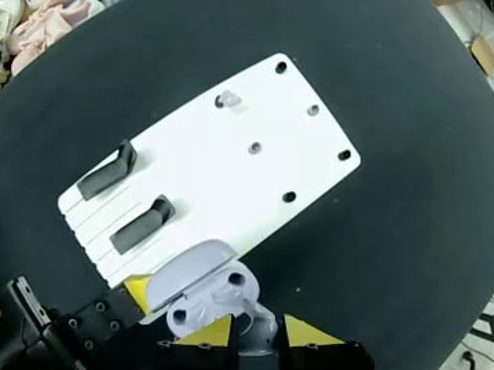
Query: Let me know the depth of the white board at <227, 164>. Roughly is fine. Spell it out.
Result: twenty-eight centimetres
Query: Across, is the white board at <227, 164> bigger than 21 centimetres? Answer yes or no.
Result: no
